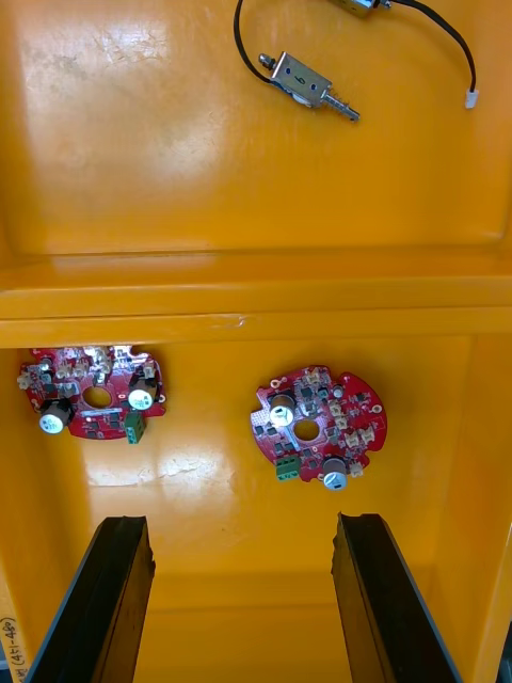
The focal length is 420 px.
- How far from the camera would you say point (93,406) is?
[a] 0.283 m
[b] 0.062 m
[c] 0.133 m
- a
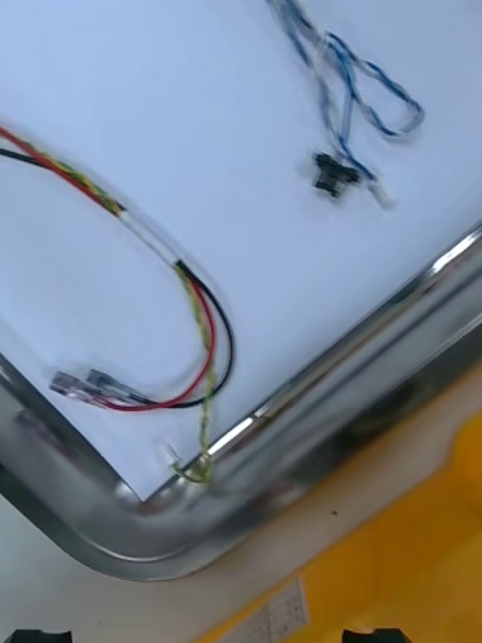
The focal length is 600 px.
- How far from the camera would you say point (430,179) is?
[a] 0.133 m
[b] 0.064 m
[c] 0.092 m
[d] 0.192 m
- d
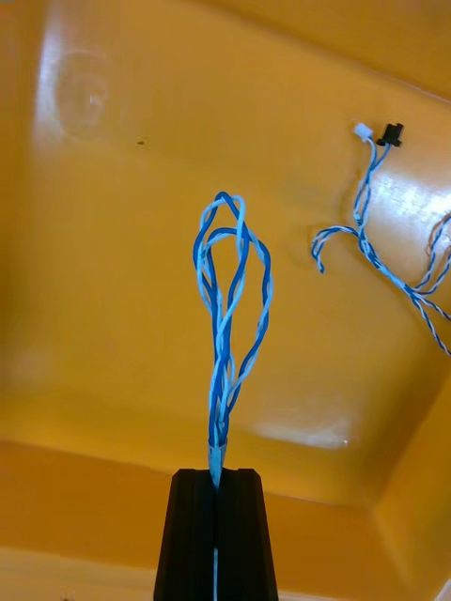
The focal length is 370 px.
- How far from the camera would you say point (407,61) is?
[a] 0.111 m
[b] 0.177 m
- b
